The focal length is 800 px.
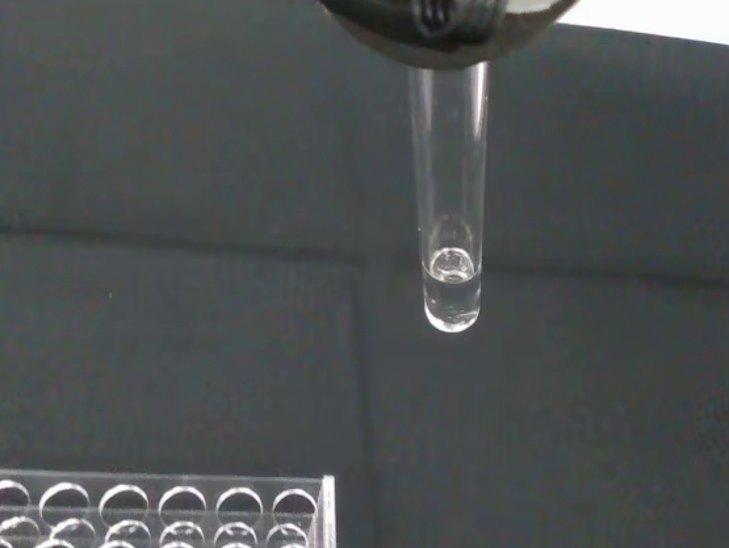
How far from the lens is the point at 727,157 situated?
716 millimetres

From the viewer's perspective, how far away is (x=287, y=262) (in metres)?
0.545

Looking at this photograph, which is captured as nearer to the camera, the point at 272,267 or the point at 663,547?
the point at 663,547

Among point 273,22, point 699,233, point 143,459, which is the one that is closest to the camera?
point 143,459

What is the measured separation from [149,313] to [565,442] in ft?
0.874

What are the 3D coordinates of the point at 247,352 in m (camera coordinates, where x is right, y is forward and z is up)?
(-0.072, 0.491, -0.048)

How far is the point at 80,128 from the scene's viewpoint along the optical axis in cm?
59.8

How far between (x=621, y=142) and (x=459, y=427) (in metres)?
0.348

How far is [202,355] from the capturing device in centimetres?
48.4

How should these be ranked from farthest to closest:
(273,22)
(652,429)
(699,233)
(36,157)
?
1. (273,22)
2. (699,233)
3. (36,157)
4. (652,429)

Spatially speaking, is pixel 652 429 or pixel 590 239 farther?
pixel 590 239

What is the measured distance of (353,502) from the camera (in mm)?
437

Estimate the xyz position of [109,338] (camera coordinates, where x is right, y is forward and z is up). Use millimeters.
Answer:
(-152, 481, -39)

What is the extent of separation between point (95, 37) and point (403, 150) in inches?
10.83

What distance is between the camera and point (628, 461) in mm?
485

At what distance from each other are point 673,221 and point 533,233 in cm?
12.3

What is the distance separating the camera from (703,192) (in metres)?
0.676

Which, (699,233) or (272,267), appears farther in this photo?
(699,233)

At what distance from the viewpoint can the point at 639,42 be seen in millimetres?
825

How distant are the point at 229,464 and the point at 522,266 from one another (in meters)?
0.260

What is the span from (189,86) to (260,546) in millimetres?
398

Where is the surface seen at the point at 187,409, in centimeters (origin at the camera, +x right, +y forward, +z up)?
(-10.1, 45.8, -7.7)

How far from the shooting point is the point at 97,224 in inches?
21.23
